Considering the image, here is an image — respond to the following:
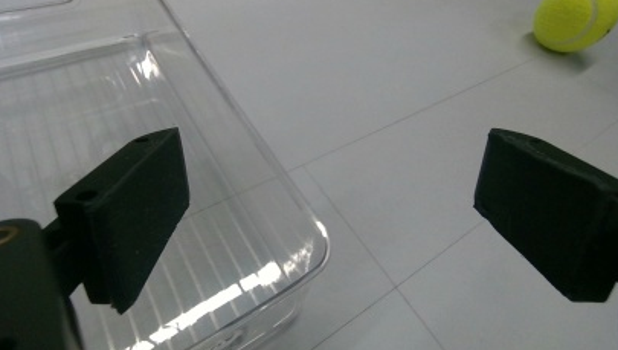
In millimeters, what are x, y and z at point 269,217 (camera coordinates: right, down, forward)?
(-22, 24, 186)

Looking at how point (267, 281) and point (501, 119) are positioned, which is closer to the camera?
point (267, 281)

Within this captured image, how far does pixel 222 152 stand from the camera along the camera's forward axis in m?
0.209

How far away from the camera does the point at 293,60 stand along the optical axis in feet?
0.898

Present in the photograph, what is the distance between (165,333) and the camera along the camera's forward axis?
14.4cm

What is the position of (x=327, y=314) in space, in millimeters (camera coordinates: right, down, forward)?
(9, 67, 160)

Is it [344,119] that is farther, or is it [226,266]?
[344,119]

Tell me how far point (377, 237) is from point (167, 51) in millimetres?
216

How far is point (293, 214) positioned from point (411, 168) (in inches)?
3.46

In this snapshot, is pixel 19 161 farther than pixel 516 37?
No

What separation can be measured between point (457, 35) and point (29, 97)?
36.7 centimetres

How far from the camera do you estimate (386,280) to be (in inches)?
6.85

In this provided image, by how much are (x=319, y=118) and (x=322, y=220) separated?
0.083 meters

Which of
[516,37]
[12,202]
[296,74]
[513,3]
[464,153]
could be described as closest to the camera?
[12,202]

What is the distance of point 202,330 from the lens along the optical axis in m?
0.146

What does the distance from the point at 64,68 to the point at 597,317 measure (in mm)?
375

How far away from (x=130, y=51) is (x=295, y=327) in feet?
0.788

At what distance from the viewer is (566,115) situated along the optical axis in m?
0.282

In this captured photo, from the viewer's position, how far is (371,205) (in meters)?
0.200

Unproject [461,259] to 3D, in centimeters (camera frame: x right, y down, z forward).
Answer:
(8.7, 4.8, 18.7)

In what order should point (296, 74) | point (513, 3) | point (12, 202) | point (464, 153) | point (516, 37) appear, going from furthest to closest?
1. point (513, 3)
2. point (516, 37)
3. point (296, 74)
4. point (464, 153)
5. point (12, 202)

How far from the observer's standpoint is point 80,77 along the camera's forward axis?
238 millimetres

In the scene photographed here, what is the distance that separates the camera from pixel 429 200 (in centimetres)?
20.8
